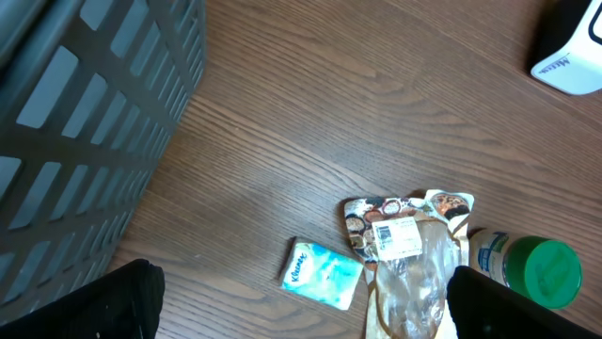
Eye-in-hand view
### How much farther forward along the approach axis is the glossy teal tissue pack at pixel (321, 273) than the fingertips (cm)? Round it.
I'd say 16 centimetres.

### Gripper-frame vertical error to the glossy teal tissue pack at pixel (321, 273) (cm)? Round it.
It's 16 centimetres down in the gripper's frame.

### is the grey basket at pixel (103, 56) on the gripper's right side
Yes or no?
No.

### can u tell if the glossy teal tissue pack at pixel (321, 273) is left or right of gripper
Right!

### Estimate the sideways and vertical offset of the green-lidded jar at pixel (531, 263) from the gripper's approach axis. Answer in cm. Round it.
Move the gripper 22 centimetres right and 13 centimetres down.

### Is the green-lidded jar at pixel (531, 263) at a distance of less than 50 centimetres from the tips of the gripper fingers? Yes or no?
Yes.

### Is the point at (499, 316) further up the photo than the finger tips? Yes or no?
No.

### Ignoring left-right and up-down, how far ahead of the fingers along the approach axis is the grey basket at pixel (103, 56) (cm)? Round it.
6 centimetres more.

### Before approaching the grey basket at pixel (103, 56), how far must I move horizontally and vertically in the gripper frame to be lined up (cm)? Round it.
In the end effector's frame, pointing the fingers straight at the grey basket at pixel (103, 56) calls for a shift of 8 centimetres left and 6 centimetres up.

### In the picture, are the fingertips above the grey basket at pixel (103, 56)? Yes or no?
No.

